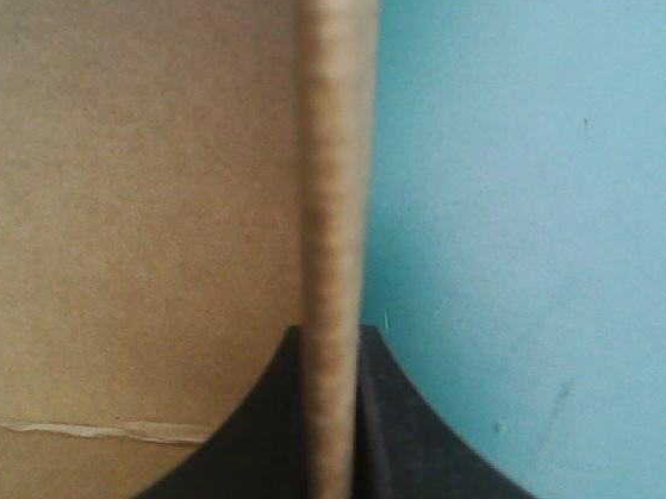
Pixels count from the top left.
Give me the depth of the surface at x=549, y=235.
31.9 centimeters
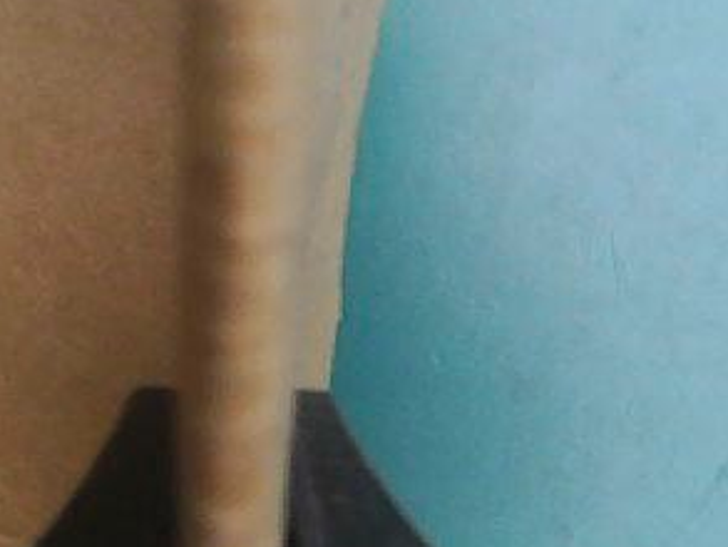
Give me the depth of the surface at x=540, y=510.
29.4 centimeters
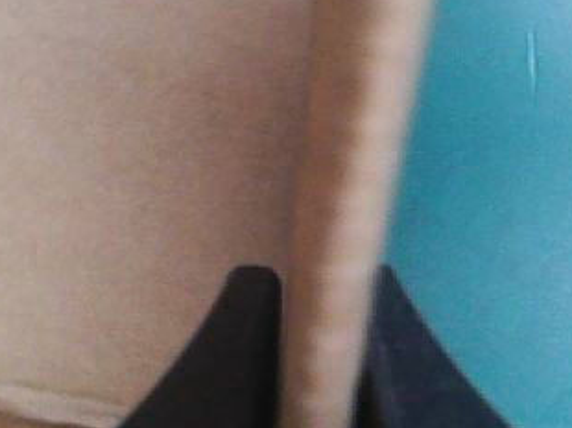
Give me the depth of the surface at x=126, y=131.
17.1 centimeters
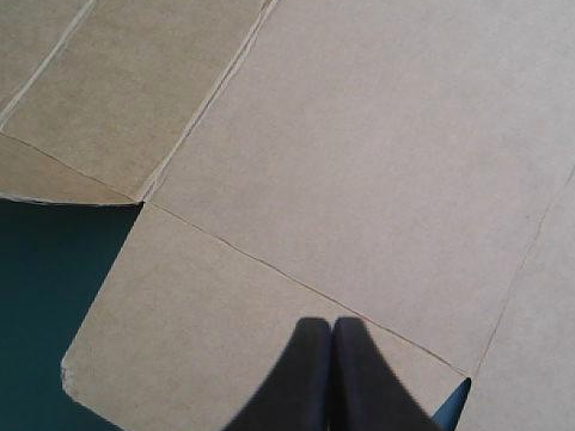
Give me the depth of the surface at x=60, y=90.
33.4 centimeters
